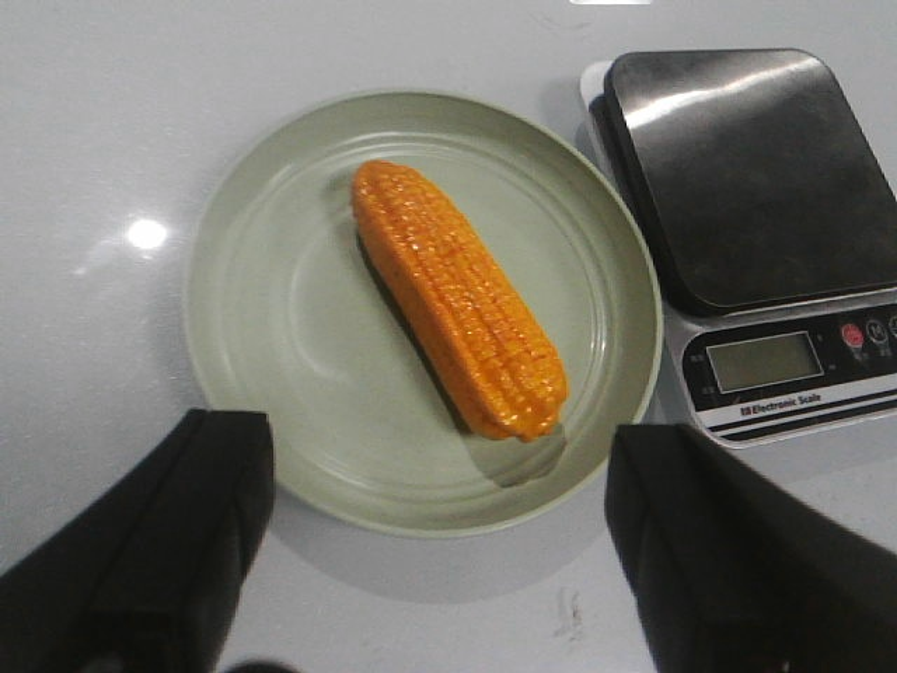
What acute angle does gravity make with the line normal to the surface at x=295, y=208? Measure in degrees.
13 deg
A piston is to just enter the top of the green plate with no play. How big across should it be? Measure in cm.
18.9 centimeters
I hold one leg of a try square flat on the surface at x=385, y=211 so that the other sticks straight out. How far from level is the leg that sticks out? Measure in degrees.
66 deg
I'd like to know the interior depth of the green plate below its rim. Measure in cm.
2.3 centimeters
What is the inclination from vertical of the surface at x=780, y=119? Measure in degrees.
90 deg
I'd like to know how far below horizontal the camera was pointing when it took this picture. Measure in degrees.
66 deg
